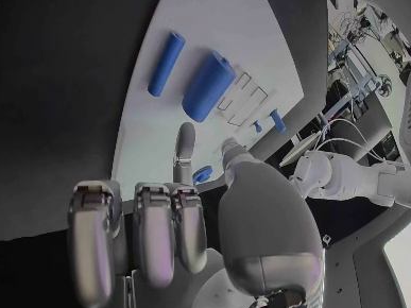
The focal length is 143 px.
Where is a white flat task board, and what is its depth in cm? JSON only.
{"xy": [204, 53], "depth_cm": 12.7}
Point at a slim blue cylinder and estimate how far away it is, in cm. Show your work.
Position in the image: (166, 63)
Endpoints: (151, 94), (179, 34)
Apparent span = √((179 − 151)² + (94 − 34)²) = 66 px
Real span ≈ 4.8 cm
Depth = focal length × real span / apparent span = 143 × 4.8 / 66 = 10.4 cm
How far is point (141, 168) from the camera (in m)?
0.223
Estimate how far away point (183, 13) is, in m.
0.087
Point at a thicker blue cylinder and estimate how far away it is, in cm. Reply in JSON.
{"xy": [207, 87], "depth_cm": 13.0}
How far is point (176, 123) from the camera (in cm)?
19.0
